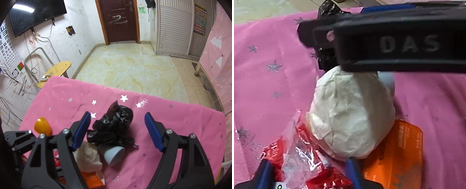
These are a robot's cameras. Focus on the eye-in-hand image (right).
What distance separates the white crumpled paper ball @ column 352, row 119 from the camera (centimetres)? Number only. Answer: 11.4
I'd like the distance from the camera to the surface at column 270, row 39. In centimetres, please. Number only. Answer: 18.5
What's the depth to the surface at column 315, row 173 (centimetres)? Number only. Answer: 10.0
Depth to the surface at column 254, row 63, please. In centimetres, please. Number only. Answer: 16.4
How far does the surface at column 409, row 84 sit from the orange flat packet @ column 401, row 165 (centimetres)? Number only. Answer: 9.5
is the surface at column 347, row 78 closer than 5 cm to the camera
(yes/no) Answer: No
